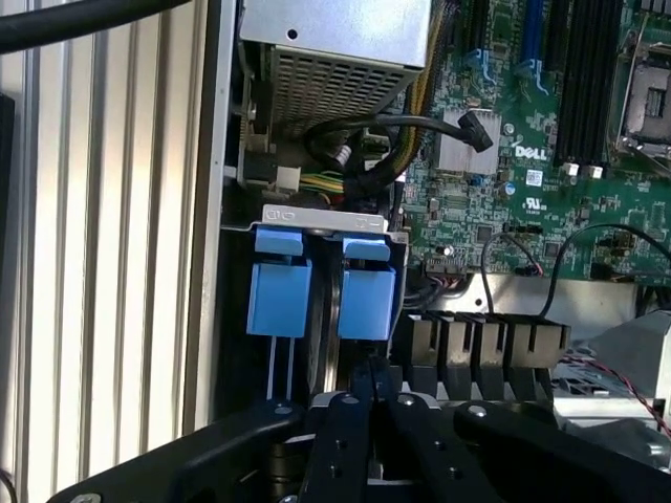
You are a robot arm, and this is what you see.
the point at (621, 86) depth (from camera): 12.4in
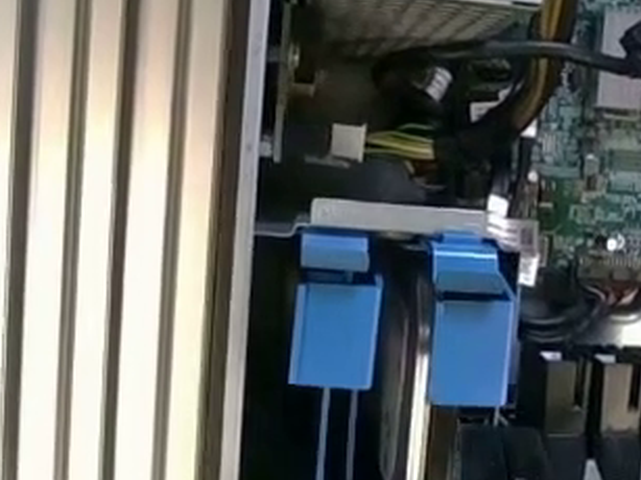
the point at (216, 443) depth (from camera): 7.8in
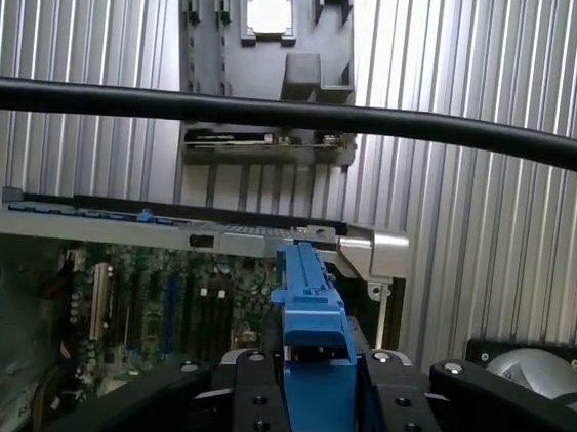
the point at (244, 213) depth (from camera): 18.7in
